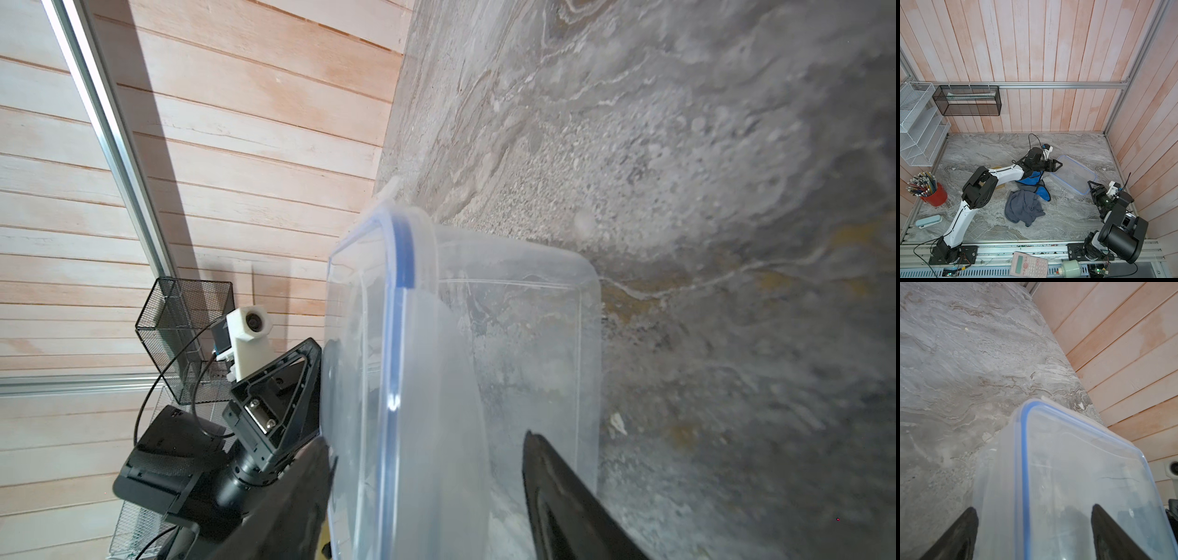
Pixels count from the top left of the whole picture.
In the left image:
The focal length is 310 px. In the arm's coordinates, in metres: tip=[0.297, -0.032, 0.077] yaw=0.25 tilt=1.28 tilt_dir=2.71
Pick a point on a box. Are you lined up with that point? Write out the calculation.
Box: pixel (532, 339)
Going straight down, the gripper lands at: (604, 432)
Gap right in the picture ≈ -0.038 m
Gap up in the picture ≈ 0.032 m
Picture right, in the arm's axes = (cos(yaw), sin(yaw)) = (cos(0.25), sin(0.25)) = (0.969, 0.247)
Picture up, in the arm's axes = (-sin(yaw), cos(yaw)) = (-0.247, 0.969)
Move = gap right × picture right + gap up × picture up = -0.038 × (0.969, 0.247) + 0.032 × (-0.247, 0.969) = (-0.045, 0.022) m
New position = tip + move = (0.297, -0.032) + (-0.045, 0.022) = (0.252, -0.010) m
Length of the move = √((-0.045)² + 0.022²) = 0.050 m
Lined up (within 0.02 m)? 0.050 ≥ 0.02, so no
